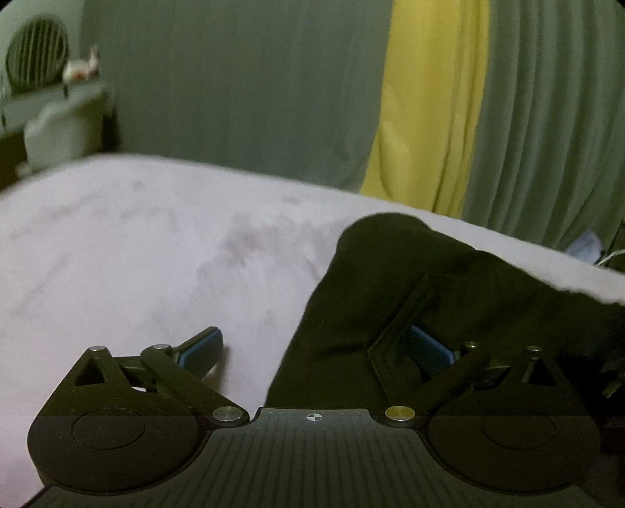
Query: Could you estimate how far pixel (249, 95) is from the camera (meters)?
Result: 0.941
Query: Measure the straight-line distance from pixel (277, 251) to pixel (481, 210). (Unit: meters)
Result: 0.982
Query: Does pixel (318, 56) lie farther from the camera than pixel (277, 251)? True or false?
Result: True.
